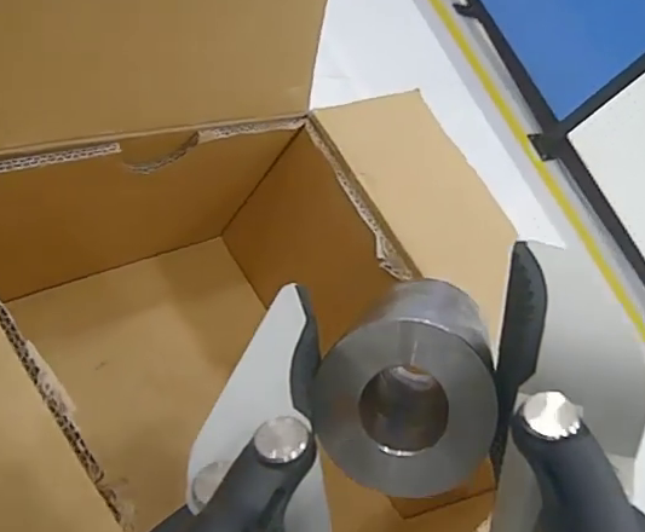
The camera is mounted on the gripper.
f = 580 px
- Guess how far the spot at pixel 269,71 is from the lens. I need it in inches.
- 14.9 in
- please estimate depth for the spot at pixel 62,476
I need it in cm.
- 23.4 cm
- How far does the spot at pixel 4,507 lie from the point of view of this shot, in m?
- 0.220 m
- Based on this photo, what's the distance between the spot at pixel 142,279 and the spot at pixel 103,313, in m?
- 0.040 m
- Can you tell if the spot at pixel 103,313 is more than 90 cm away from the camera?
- nope
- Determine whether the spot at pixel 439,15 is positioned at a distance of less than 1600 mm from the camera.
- nope
